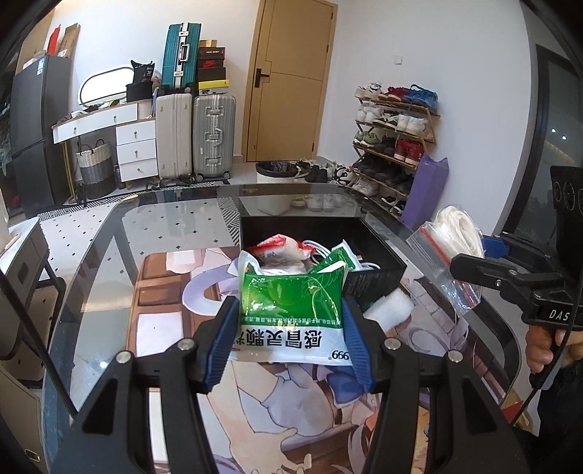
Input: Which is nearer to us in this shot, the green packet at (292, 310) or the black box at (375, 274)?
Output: the green packet
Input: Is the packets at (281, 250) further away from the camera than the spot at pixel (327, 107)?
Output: no
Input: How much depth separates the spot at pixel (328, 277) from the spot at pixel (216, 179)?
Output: 1.67 m
